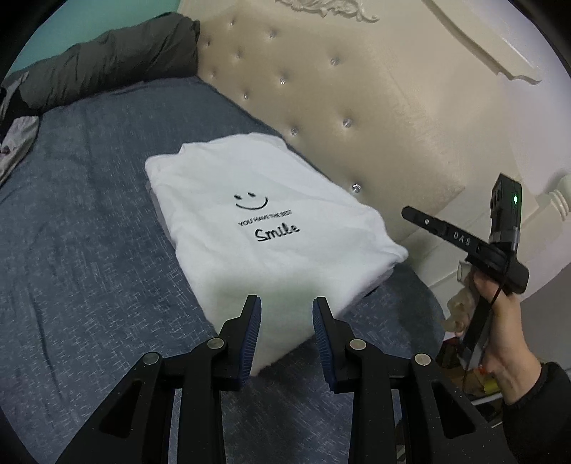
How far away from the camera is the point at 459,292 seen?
183mm

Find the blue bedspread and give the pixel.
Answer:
(89,228)

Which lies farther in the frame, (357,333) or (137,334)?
(357,333)

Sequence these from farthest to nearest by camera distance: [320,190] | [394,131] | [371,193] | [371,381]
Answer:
[371,193]
[394,131]
[320,190]
[371,381]

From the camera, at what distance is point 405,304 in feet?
1.03

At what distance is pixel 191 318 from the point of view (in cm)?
21.1

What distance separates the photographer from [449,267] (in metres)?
0.34

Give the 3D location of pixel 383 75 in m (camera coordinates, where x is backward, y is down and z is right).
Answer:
(-0.258, -0.279, 0.161)

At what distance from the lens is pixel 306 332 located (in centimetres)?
14.2

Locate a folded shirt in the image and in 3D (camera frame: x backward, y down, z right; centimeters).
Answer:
(257, 228), at (-18.7, -1.2, -2.5)

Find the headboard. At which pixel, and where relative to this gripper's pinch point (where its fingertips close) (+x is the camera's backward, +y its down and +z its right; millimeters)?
(357, 118), offset (-197, -255, 126)

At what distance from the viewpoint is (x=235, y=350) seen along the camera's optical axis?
0.07 meters

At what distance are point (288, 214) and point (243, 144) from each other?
0.14 meters

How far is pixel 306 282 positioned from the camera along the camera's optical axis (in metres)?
0.16

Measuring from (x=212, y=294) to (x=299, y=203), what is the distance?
5.30 inches

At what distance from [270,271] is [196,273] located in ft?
0.18

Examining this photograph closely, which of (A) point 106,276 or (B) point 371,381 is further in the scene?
(A) point 106,276

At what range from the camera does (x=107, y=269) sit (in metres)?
0.20

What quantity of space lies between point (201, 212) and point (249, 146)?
5.64 inches

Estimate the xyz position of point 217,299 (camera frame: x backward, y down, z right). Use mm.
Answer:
(-134, 37, -45)
